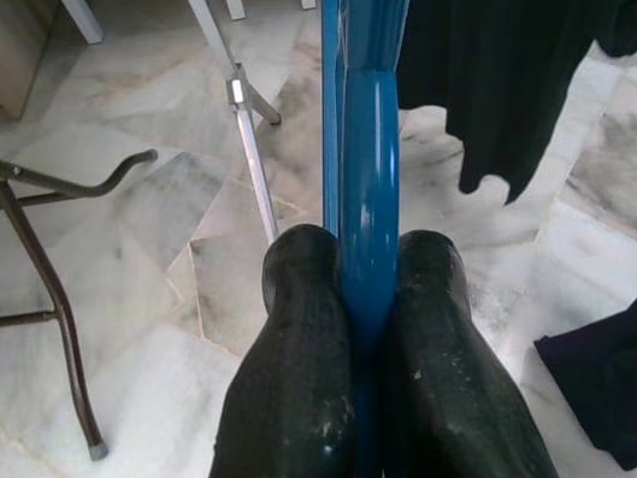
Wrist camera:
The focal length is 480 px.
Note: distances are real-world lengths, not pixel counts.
distance from the point at [611, 364] to the point at [496, 19] is roughly 44 centimetres
distance from the point at [596, 450] to the point at [214, 164] is roughly 84 centimetres
distance from the point at [475, 83] to the point at [514, 242] is roughly 36 centimetres
